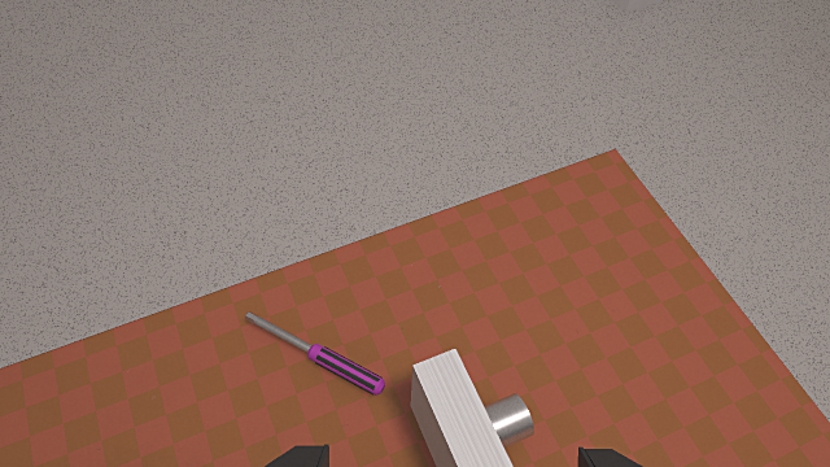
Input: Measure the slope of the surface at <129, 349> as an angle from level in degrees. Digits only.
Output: 0
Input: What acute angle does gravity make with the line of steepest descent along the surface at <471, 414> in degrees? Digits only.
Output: 90
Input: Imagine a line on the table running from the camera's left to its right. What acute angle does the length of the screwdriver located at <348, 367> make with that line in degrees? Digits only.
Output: 29
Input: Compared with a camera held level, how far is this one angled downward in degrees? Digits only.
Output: 57
